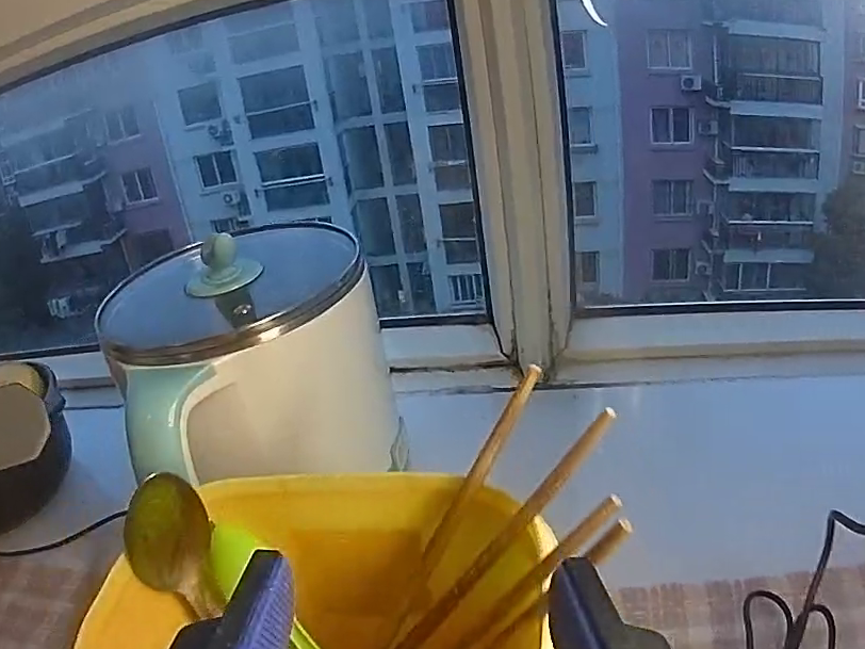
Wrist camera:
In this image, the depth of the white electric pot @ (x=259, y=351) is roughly 12.5 in.
